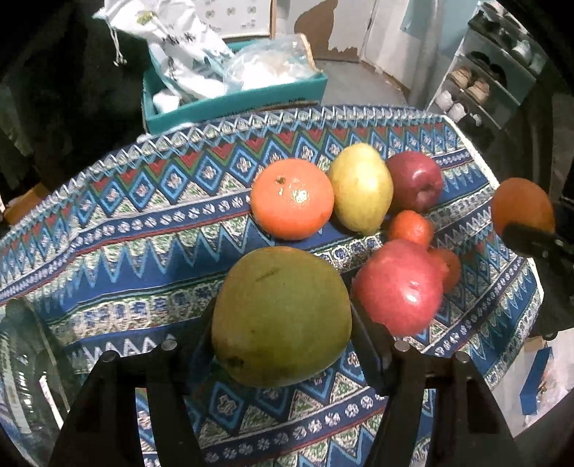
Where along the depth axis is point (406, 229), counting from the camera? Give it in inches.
Approximately 7.2 inches.
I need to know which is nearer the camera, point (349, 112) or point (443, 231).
Point (443, 231).
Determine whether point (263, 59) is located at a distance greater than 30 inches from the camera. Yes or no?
No.
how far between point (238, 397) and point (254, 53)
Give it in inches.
Approximately 19.9 inches.
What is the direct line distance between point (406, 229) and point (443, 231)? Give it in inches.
Approximately 3.7 inches.
